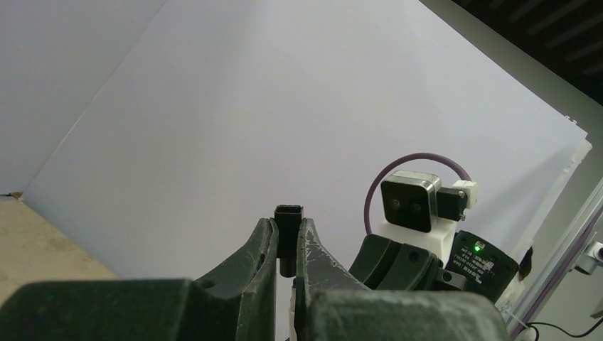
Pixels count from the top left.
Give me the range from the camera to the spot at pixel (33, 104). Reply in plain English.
It's 588 mm away.
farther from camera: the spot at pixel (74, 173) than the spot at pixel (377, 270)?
yep
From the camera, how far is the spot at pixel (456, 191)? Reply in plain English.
Somewhere near 222 mm.
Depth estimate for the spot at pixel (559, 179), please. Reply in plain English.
About 723 mm.
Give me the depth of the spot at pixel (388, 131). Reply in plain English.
That's 712 mm.
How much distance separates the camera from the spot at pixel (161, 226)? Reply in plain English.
Roughly 685 mm from the viewpoint.
